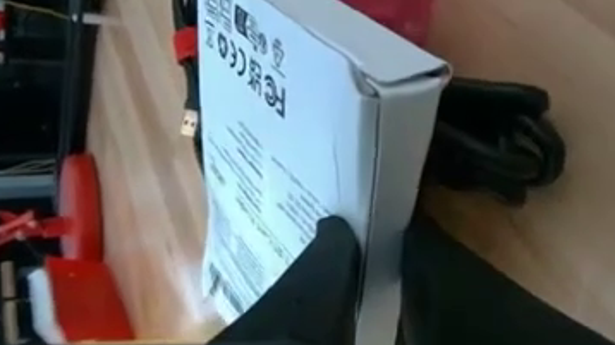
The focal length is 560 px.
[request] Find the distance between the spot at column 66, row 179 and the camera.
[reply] 65.7 cm.
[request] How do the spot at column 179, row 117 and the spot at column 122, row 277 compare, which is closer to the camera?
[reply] The spot at column 179, row 117.
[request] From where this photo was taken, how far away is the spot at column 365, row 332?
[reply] 10.8 cm.
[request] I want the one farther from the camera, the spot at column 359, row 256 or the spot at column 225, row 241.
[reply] The spot at column 225, row 241.
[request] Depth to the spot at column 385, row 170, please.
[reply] 9.0 cm.
